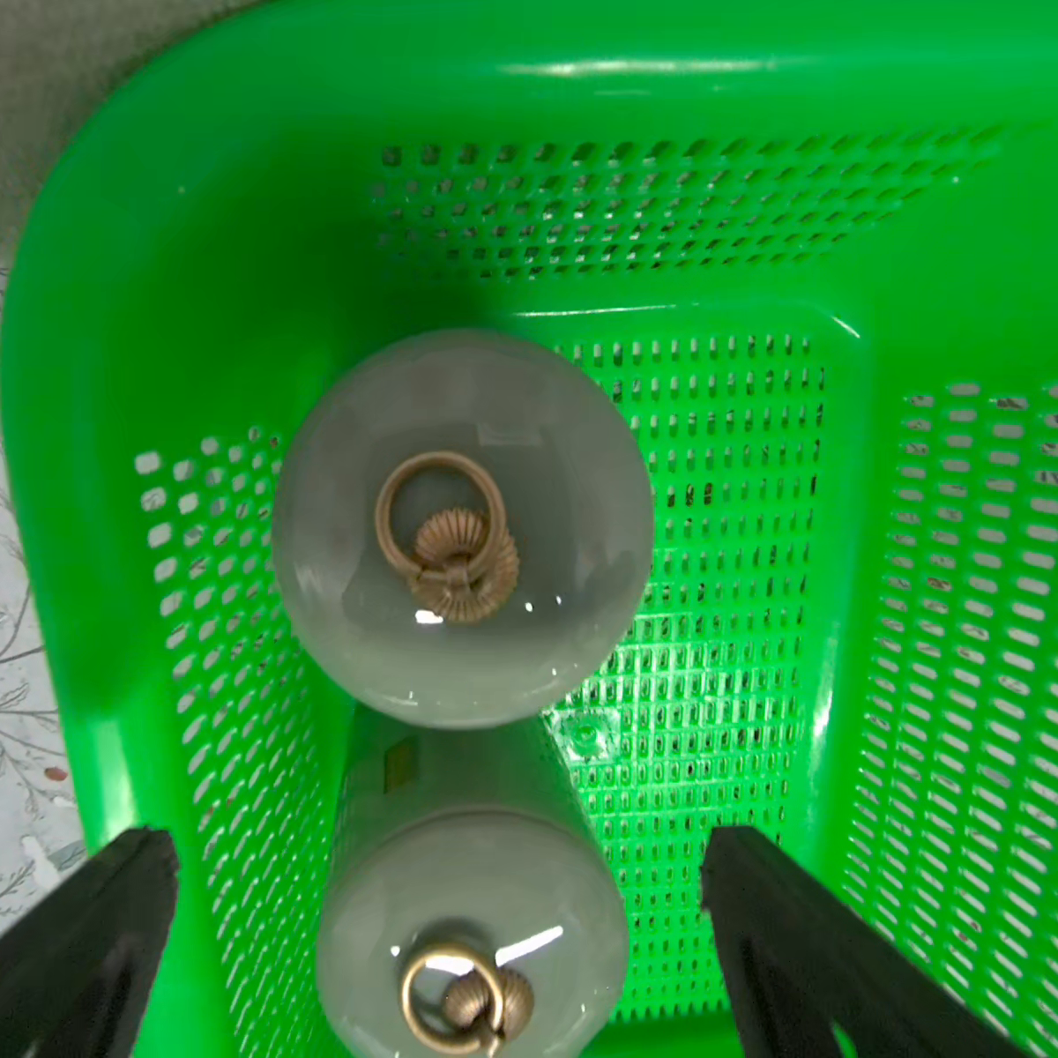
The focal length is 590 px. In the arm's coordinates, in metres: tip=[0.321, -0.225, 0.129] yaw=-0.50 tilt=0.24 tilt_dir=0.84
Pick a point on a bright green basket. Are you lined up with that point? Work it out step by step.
Bright green basket: at (933, 266)
Spot straight below the gripper: (438, 590)
Error right in the picture ≈ 0.133 m
Error up in the picture ≈ 0.097 m
Picture right, in the arm's axes = (cos(yaw), sin(yaw)) = (cos(-0.50), sin(-0.50)) = (0.878, -0.479)
Picture up, in the arm's axes = (-sin(yaw), cos(yaw)) = (0.479, 0.878)
Move = error right × picture right + error up × picture up = 0.133 × (0.878, -0.479) + 0.097 × (0.479, 0.878) = (0.163, 0.021) m
New position = tip + move = (0.321, -0.225) + (0.163, 0.021) = (0.484, -0.204) m
Length of the move = √(0.163² + 0.021²) = 0.164 m
Lined up (within 0.02 m)? 0.164 ≥ 0.02, so no
